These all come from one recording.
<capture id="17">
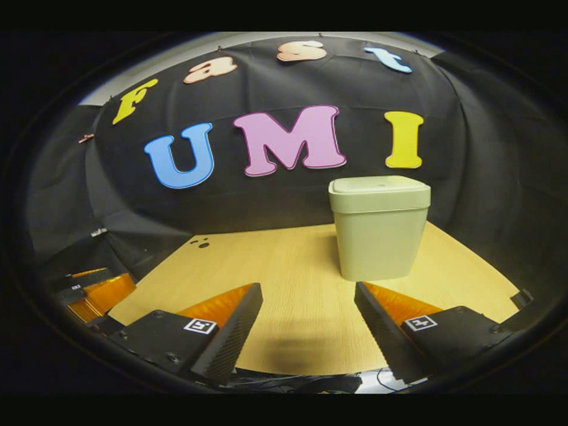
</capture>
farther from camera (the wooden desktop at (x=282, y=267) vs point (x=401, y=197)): The wooden desktop at (x=282, y=267).
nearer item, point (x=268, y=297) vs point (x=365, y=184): Point (x=365, y=184).
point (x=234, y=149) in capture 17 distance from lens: 61.4 cm.
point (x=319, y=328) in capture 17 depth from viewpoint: 28.6 cm.
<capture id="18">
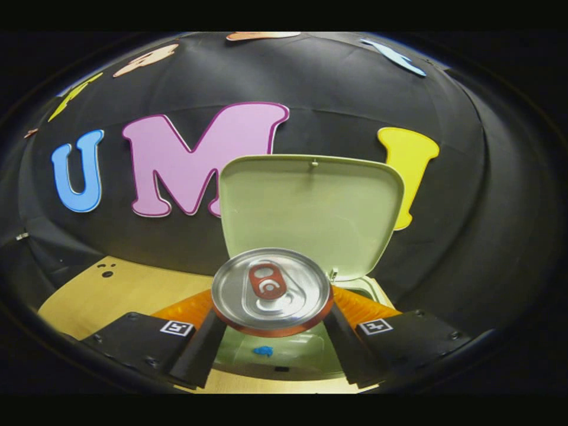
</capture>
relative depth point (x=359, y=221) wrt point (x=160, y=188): -12.9 cm.
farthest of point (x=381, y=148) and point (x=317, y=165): Point (x=381, y=148).
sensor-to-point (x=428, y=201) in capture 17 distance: 27.6 cm.
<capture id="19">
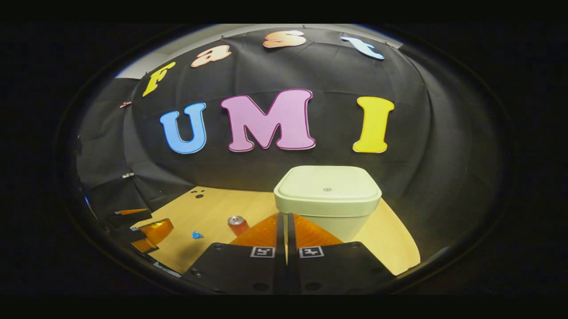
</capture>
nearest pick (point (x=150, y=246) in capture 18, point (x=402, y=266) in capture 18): Point (x=150, y=246) in capture 18.
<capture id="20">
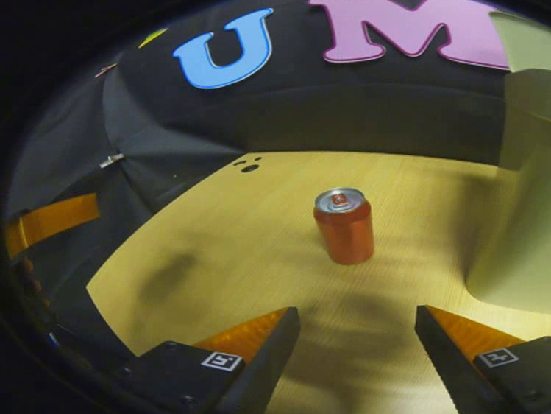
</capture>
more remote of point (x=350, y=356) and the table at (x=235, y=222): The table at (x=235, y=222).
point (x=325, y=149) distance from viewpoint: 61.5 cm.
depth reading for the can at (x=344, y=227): 23.0 cm.
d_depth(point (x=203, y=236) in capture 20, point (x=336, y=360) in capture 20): 27.7 cm.
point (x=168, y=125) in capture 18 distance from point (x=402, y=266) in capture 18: 81.9 cm.
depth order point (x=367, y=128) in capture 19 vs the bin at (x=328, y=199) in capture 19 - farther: Point (x=367, y=128) in capture 19.
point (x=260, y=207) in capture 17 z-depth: 75.3 cm.
